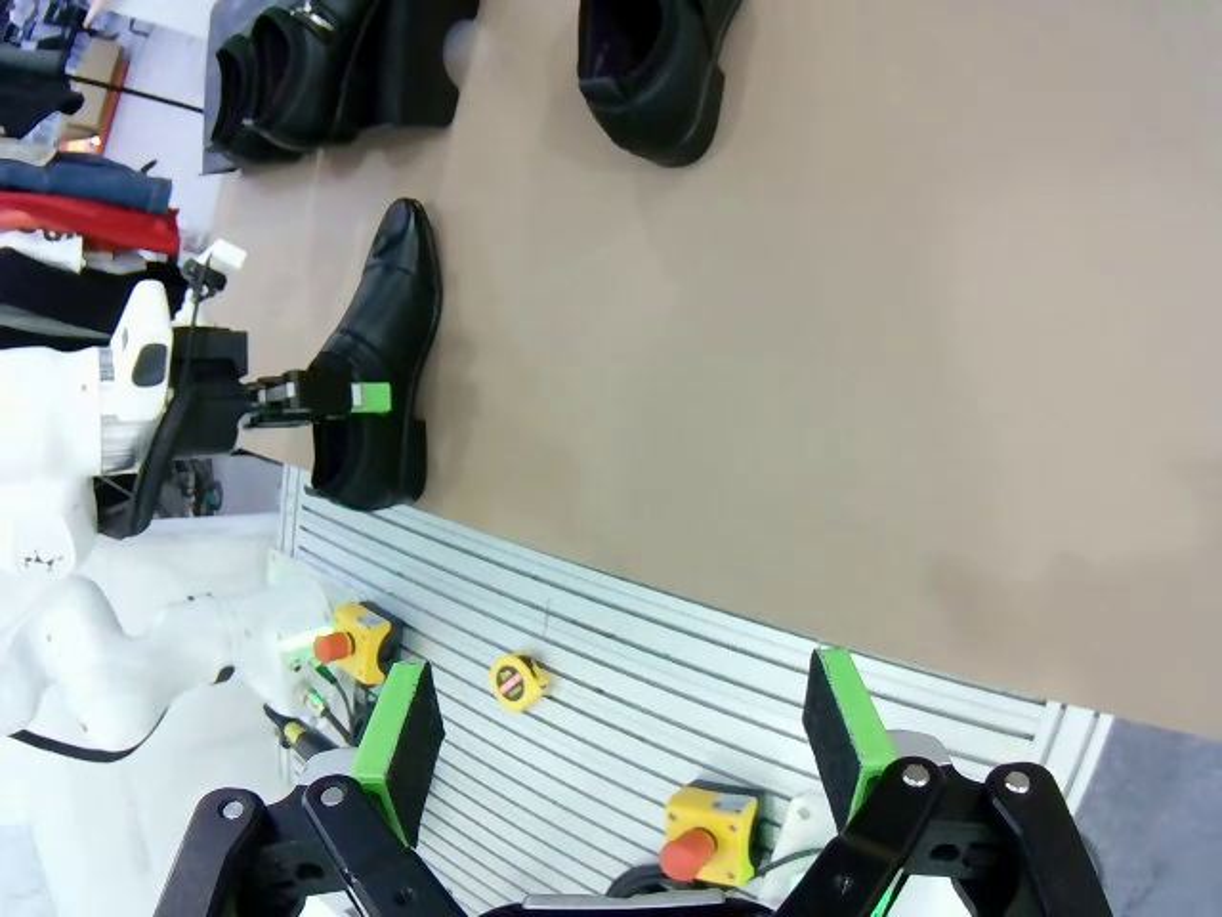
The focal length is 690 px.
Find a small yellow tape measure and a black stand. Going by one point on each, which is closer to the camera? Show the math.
Small yellow tape measure: at (512, 673), depth ≈ 70.3 cm
Black stand: at (424, 73), depth ≈ 52.5 cm
Comparison: 52.5 < 70.3
Closer to the camera: black stand
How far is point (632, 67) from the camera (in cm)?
38.1
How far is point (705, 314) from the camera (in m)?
0.44
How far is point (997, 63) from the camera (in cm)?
32.3
